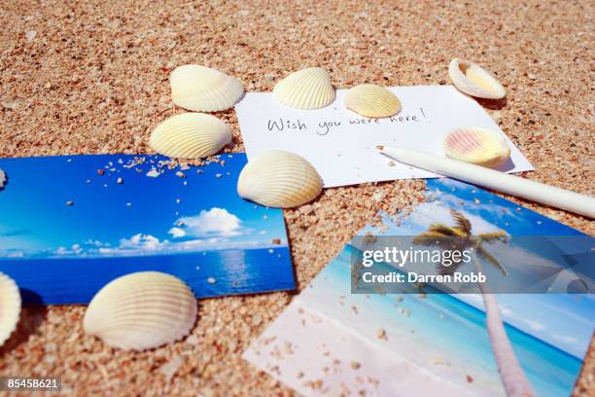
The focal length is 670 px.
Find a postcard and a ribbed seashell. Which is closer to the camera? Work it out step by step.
Postcard: pixel (361, 135), depth ~ 37.6 cm
Ribbed seashell: pixel (141, 311), depth ~ 27.6 cm
Comparison: 27.6 < 37.6
Closer to the camera: ribbed seashell
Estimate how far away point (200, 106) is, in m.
0.377
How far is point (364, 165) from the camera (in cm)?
35.7
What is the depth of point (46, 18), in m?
0.441
